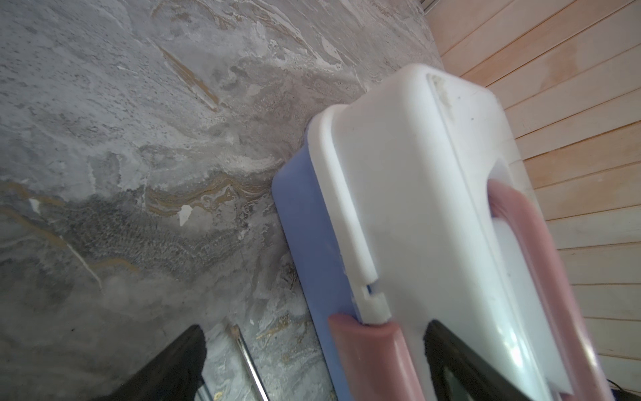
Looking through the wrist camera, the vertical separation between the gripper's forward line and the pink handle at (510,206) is 3.9 cm up.
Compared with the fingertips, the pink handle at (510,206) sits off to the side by 9.5 cm right.
